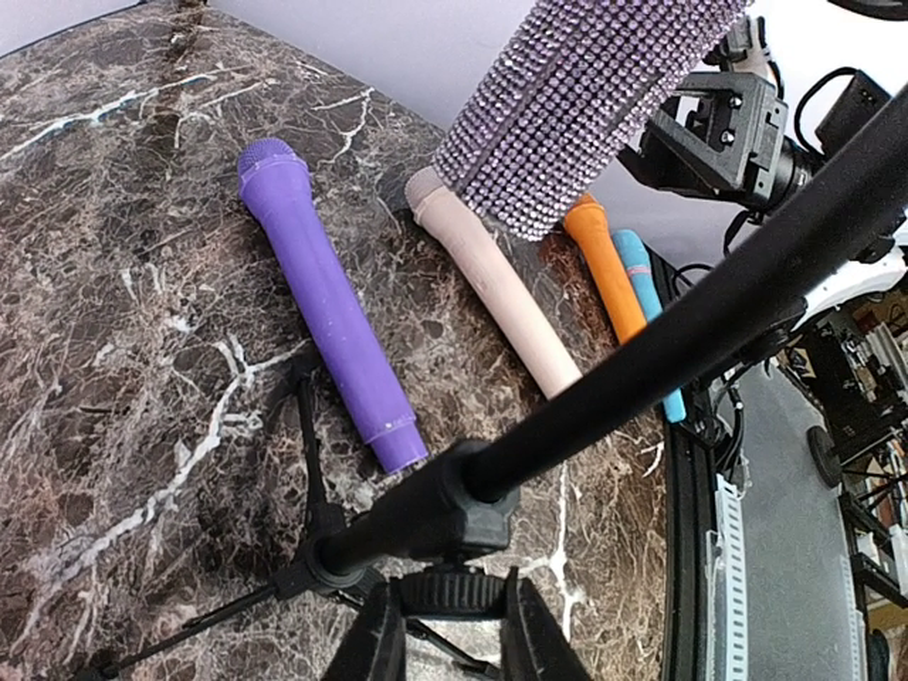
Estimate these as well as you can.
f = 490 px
Hey, is the hand aimed at the microphone located at <596, 100> to within about 40 millimeters? Yes or no? No.
Find the gripper displacement, left-right and up-down in the camera view, that aligns it with the ribbed black knob located at <451, 590>. Roughly is fine. Left 1 millimeter, then up 9 millimeters.
How far does the hand need to go straight ahead to be even with the microphone located at <596, 100>? Roughly is fine. 41 millimeters.
